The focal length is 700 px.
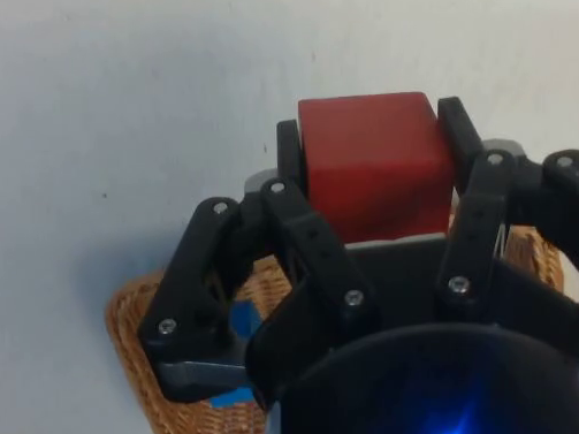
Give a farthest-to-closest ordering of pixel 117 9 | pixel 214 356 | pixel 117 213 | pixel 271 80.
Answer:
pixel 117 213, pixel 271 80, pixel 117 9, pixel 214 356

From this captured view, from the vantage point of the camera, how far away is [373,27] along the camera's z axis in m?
0.415

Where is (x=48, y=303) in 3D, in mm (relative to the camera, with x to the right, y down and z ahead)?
(-182, 65, 526)

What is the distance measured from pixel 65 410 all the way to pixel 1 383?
0.188 ft

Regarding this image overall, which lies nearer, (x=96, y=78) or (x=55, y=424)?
(x=96, y=78)

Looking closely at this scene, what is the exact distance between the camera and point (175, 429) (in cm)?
52.4

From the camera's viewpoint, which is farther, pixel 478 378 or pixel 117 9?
pixel 117 9

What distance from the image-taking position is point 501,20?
0.417 m

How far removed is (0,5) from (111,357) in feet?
0.934

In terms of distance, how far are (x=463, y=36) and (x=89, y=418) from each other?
0.434m

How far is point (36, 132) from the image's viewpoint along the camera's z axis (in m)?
0.444

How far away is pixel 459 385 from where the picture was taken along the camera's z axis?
11.0 centimetres

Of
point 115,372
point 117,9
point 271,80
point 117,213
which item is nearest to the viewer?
point 117,9

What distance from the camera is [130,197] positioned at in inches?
18.69

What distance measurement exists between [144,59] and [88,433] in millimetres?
356

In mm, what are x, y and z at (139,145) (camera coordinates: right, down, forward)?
(-97, -46, 453)

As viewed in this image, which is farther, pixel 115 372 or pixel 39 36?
pixel 115 372

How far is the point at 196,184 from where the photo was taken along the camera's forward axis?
0.471m

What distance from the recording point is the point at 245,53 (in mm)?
420

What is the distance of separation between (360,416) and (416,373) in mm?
12

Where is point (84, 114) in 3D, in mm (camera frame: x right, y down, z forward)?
(-128, -64, 438)

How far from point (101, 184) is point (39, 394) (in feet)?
0.728

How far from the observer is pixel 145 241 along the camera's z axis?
1.630 ft
